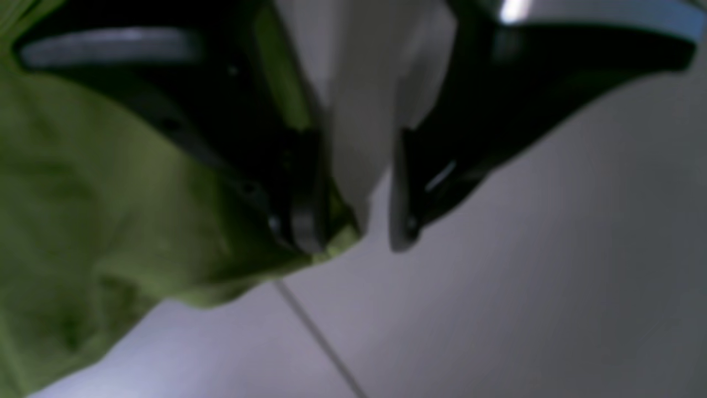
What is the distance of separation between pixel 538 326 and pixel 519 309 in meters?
0.011

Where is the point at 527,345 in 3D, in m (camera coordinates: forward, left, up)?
(0.126, -0.074, -0.063)

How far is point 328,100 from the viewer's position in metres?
0.111

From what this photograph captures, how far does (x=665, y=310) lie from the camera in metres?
0.125

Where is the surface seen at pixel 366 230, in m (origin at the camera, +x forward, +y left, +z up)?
(0.119, -0.006, -0.014)

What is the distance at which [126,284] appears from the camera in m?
0.113

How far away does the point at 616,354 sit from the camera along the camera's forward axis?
12.8 cm

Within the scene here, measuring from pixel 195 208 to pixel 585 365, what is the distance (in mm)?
176

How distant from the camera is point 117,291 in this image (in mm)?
113

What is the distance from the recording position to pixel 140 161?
0.364 feet

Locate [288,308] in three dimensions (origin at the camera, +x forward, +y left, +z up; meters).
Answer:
(0.123, 0.028, -0.047)

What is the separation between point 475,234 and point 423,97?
0.061m

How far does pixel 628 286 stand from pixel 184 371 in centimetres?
19.0

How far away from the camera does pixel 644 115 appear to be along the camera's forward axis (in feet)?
0.382

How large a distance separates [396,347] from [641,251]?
110 millimetres

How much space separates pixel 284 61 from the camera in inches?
4.21

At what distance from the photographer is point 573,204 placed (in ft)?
0.394

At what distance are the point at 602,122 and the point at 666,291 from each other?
0.080 metres
